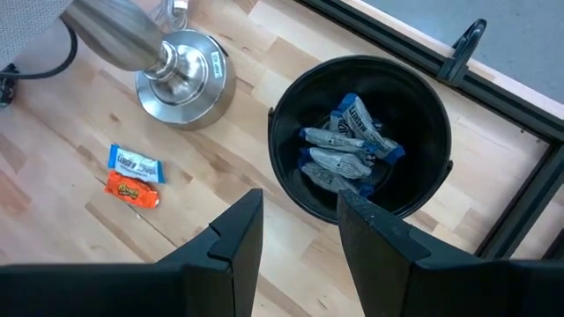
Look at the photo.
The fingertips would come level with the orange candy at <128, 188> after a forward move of 24.3 centimetres.
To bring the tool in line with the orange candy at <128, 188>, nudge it left.
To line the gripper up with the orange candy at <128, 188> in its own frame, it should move 21.3 centimetres left and 11.7 centimetres down.
